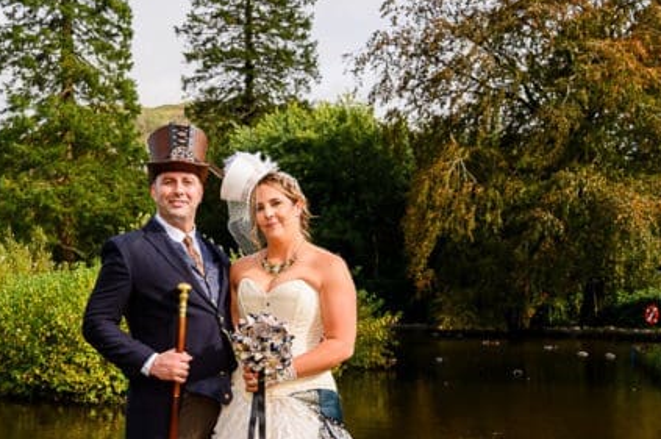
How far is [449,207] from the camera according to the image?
104ft

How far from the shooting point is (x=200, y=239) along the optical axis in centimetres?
494

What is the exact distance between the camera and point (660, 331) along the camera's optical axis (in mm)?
35189

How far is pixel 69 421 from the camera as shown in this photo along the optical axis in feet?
56.5

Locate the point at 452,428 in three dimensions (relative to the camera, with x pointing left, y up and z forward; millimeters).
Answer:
(-2065, -3641, 16432)

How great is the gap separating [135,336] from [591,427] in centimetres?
1348

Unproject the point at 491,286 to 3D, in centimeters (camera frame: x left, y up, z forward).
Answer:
(-581, -253, 3556)

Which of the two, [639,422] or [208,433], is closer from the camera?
[208,433]

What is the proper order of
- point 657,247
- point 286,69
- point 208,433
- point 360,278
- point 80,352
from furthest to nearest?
point 286,69, point 360,278, point 657,247, point 80,352, point 208,433

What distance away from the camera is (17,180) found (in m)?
35.6

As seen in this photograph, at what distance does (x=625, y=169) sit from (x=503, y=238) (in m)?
4.59

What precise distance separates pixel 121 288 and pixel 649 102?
29.7 m

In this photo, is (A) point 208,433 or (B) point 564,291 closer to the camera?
(A) point 208,433

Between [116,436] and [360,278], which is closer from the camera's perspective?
[116,436]

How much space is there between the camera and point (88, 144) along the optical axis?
123 ft

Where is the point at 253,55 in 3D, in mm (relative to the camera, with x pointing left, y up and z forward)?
(4703, 9741, 56313)

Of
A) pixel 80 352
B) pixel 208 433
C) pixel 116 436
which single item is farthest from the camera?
pixel 80 352

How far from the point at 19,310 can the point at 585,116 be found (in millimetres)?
20659

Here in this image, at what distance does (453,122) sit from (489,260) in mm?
5111

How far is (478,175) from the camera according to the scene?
33.4m

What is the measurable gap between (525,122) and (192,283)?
31.6 m

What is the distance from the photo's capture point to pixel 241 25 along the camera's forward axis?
5670 centimetres

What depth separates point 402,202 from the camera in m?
41.6
